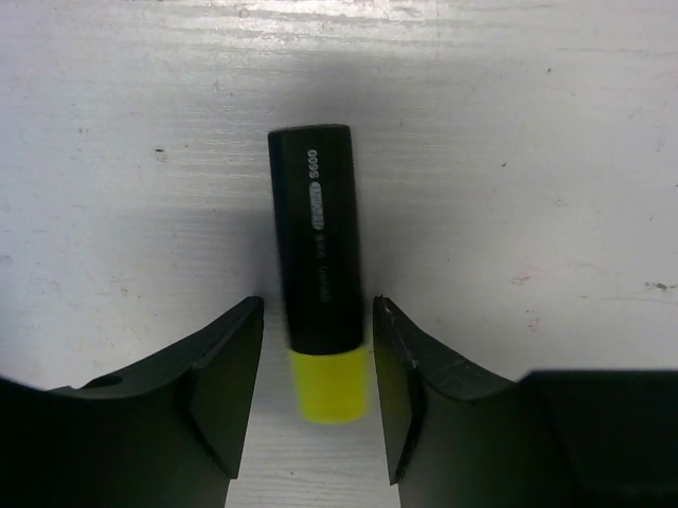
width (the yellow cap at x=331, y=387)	2.5 centimetres
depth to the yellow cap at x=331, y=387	14.2 centimetres
